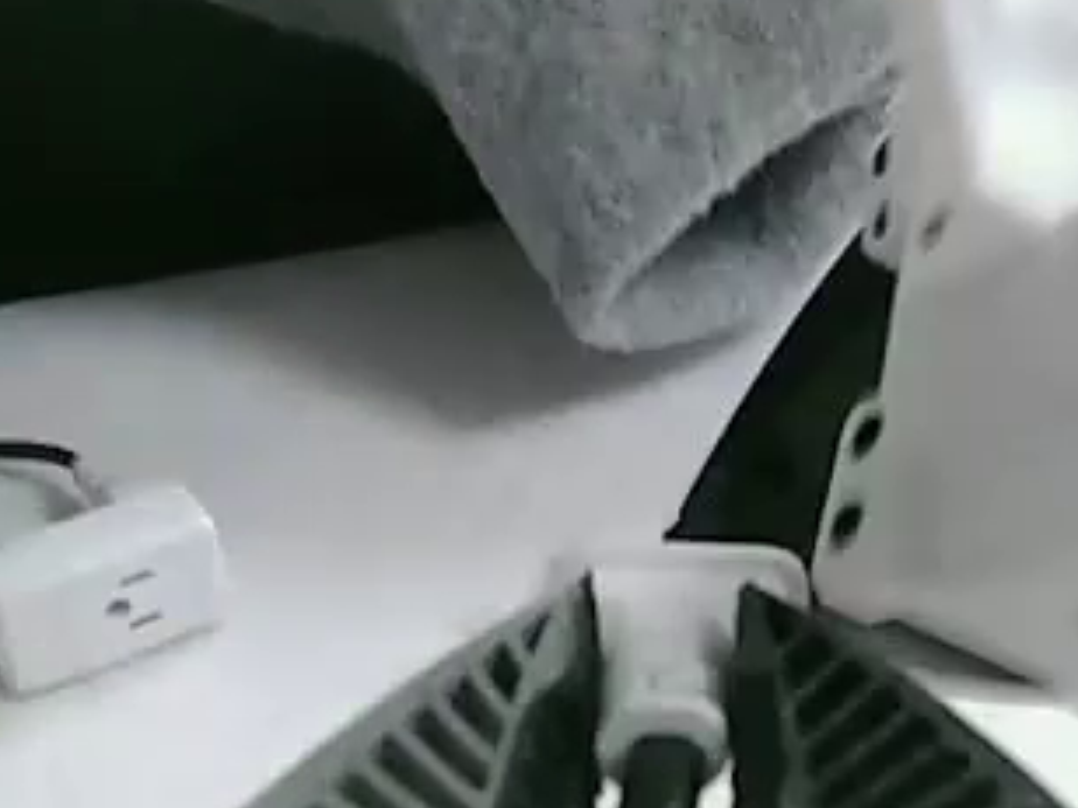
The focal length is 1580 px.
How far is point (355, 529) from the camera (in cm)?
39.4
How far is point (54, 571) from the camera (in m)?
0.334
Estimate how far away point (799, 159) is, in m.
0.444
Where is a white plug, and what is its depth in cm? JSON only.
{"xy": [113, 582], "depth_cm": 34.0}
